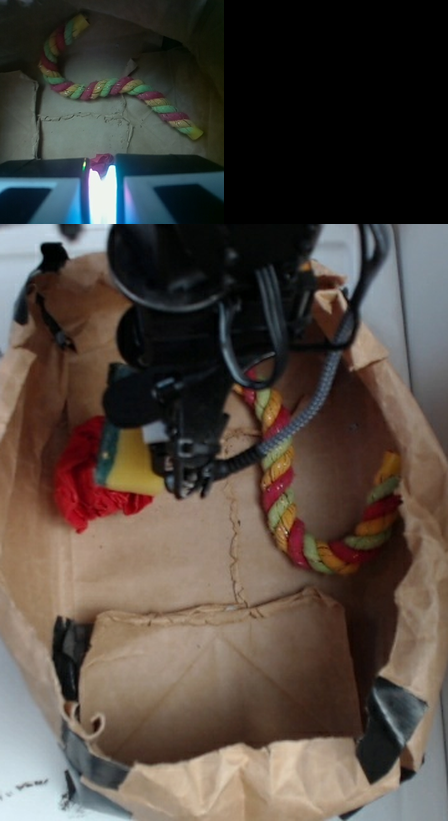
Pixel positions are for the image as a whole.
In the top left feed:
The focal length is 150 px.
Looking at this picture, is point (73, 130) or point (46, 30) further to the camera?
point (73, 130)

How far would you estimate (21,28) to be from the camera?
0.134 meters

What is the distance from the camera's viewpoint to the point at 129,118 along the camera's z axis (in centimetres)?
17.8

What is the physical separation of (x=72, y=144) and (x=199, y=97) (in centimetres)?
15.1

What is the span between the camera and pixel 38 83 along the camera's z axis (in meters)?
0.180

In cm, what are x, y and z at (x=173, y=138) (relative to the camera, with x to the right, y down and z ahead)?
(6.8, 2.9, 17.4)

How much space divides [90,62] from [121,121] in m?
0.077

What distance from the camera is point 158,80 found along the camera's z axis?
0.176m

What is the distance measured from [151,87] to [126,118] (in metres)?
0.044

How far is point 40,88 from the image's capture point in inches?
7.12

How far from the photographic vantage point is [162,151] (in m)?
0.174

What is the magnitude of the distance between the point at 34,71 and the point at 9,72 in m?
0.029

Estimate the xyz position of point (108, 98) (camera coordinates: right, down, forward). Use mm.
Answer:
(-3, -16, 181)

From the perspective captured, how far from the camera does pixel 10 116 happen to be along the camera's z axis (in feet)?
0.575

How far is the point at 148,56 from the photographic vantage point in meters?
0.177

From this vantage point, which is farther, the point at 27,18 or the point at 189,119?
the point at 189,119

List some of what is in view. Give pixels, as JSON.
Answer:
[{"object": "rope", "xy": [108, 89]}, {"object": "red ball", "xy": [101, 162]}, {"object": "sponge", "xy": [102, 196]}]
